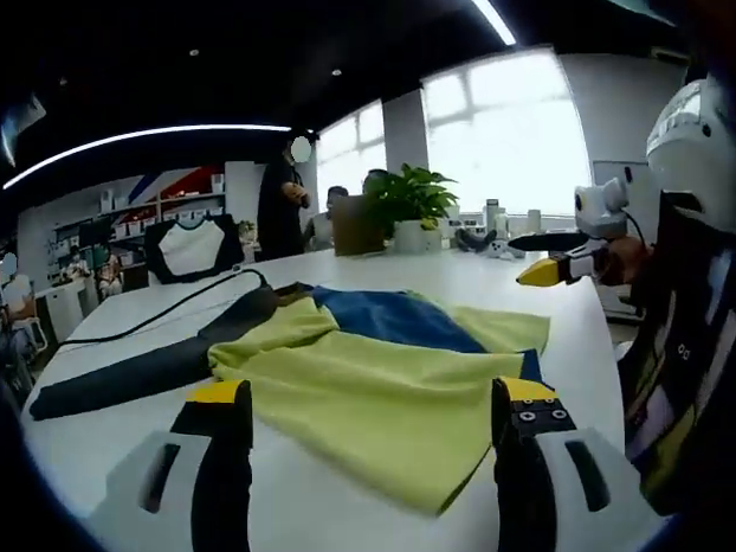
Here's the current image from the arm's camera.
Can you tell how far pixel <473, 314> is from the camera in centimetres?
28.5
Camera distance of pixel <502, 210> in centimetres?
87.0
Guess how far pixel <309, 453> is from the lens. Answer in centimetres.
12.2
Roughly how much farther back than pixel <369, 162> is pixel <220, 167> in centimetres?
84.6
